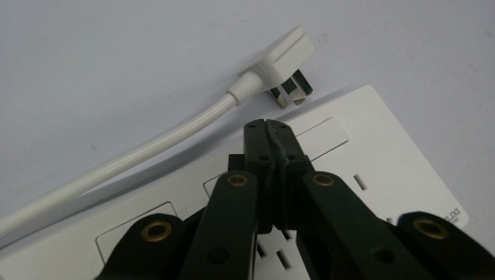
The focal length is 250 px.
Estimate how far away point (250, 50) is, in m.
0.163
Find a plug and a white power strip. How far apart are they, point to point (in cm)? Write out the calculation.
Plug: at (276, 67), depth ≈ 12.2 cm
White power strip: at (357, 145), depth ≈ 12.3 cm
Difference in the image plane ≈ 5.5 cm
Depth difference = 12.3 - 12.2 = 0.1 cm
Distance = √(difference in the image plane² + depth difference²) = √(5.5² + 0.1²) = 5.5 cm
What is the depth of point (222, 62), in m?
0.157
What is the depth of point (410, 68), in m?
0.181
